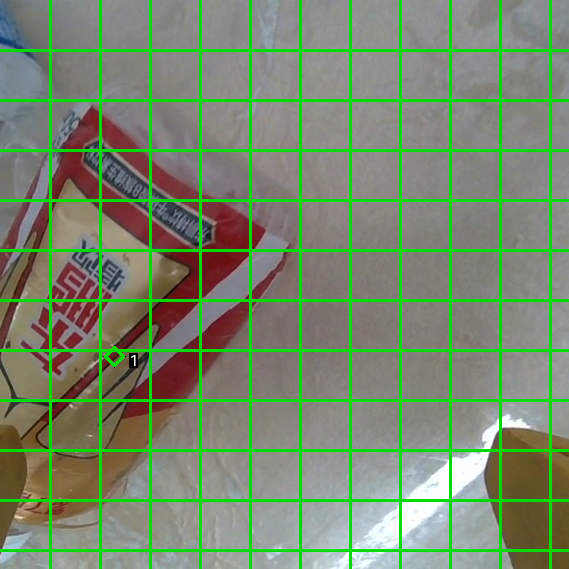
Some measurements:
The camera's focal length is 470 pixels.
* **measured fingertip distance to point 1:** 3.5 cm
